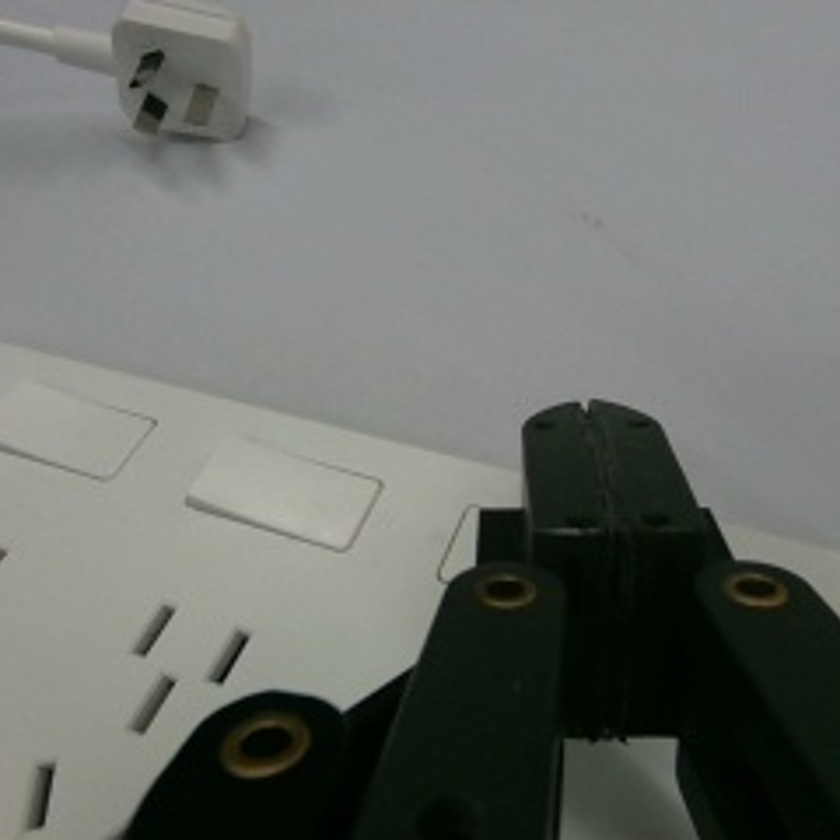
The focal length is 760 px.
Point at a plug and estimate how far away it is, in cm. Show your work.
Pixel: (180, 40)
Endpoints: (117, 70), (246, 70)
Span in the image = 246 - 117 = 129 px
Actual span ≈ 3.6 cm
Depth = focal length × actual span / span in the image = 760 × 3.6 / 129 = 21.2 cm
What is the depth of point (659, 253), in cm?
19.3
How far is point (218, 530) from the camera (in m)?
0.117
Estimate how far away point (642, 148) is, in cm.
22.4
